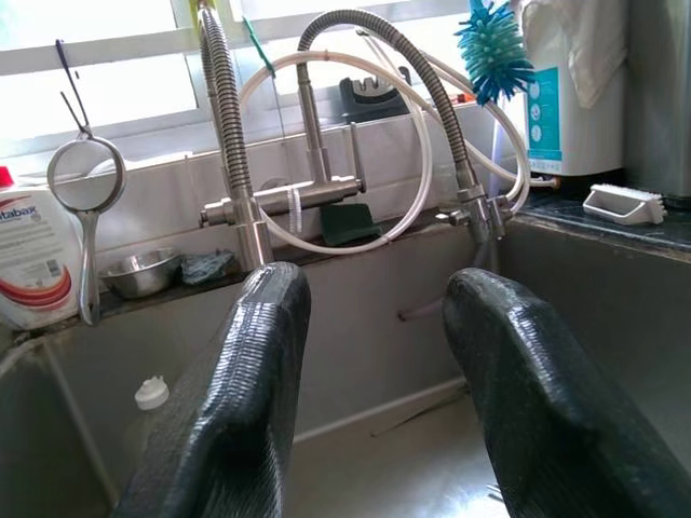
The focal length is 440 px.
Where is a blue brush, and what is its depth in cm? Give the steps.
Location: (490, 43)
Endpoints: (463, 58), (521, 38)
Apparent span = √((521 - 463)² + (58 - 38)²) = 61 px
Actual span ≈ 5.5 cm
Distance = focal length × actual span / apparent span = 440 × 5.5 / 61 = 39.7 cm
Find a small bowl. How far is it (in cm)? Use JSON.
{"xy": [140, 275], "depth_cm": 45.2}
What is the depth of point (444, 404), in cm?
58.1
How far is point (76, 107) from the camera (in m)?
0.467
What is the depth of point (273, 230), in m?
0.459
